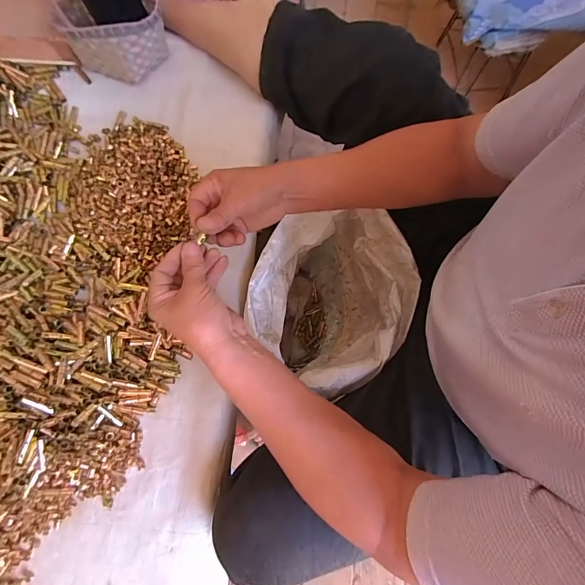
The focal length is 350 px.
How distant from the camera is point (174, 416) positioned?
1.515 feet

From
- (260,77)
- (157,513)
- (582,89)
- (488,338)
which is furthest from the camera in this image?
(260,77)

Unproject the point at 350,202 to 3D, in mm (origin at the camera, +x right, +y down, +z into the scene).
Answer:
(74, -114, 438)

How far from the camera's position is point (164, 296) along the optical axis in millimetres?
375

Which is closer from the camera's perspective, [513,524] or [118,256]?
[513,524]

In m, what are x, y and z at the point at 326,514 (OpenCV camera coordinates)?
(0.031, 0.202, 0.316)

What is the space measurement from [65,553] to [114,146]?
56.5 cm

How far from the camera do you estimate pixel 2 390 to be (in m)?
0.444

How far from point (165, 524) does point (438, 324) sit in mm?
402

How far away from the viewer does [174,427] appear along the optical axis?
1.503 ft

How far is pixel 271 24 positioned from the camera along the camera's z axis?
1.627 ft

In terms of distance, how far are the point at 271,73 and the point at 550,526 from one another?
578 millimetres

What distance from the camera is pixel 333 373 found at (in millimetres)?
470

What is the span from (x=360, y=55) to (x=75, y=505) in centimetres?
67.6

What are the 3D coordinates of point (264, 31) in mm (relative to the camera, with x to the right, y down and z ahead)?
(-41, -384, 505)

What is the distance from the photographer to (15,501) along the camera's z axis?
43.9 centimetres

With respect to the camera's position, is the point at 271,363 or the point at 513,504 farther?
the point at 271,363

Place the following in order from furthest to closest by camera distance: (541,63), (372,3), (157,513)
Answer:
(372,3), (541,63), (157,513)

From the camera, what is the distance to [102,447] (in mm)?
448

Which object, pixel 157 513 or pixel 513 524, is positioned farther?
pixel 157 513

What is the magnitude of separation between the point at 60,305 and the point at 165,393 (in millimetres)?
201

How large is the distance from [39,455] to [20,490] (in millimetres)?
54

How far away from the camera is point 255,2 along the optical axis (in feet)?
1.698
